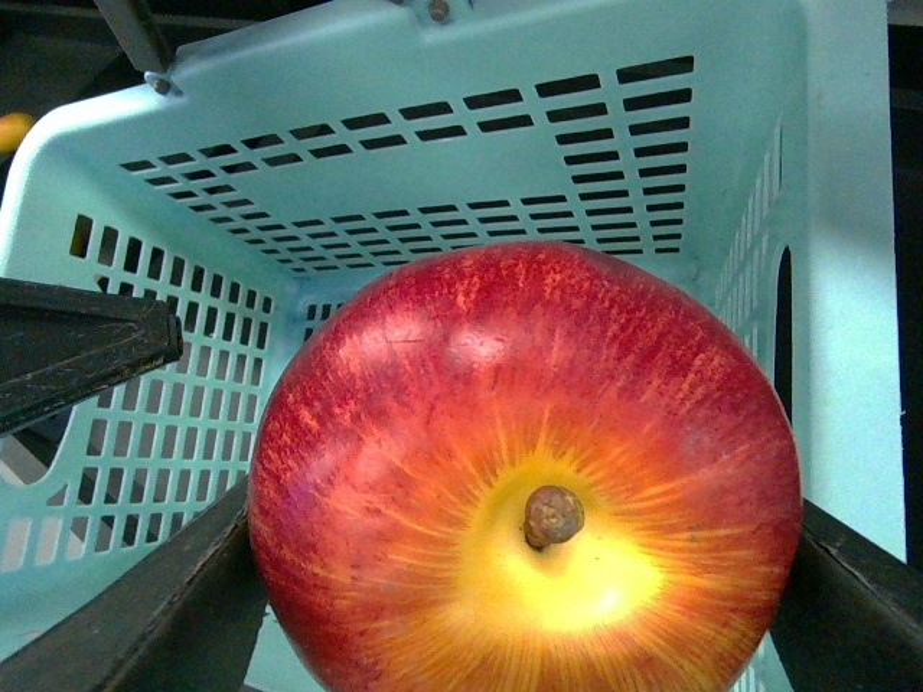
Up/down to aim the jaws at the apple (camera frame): up
